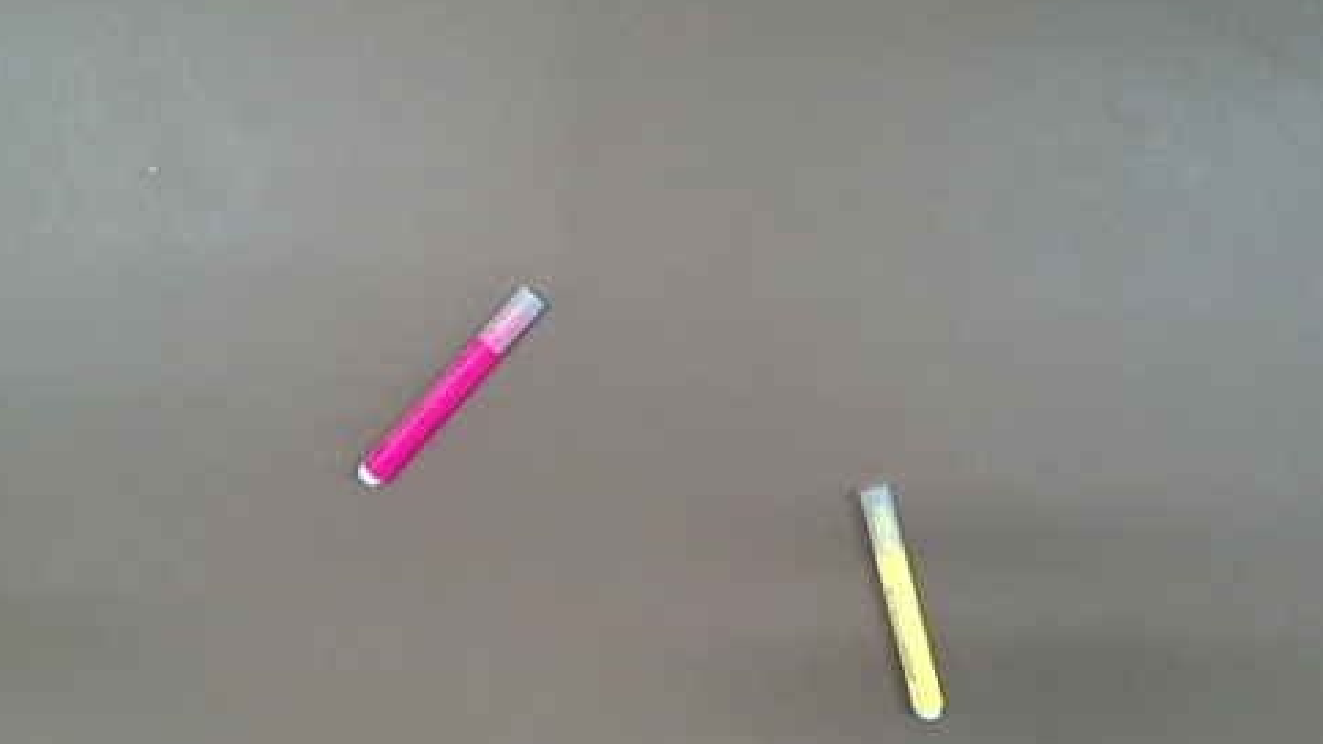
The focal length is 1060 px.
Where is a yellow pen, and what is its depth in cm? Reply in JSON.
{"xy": [878, 504], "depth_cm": 56.3}
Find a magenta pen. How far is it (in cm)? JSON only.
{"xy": [474, 362], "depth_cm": 55.3}
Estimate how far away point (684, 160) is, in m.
0.542
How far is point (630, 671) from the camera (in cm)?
58.4
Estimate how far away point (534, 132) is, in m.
0.542
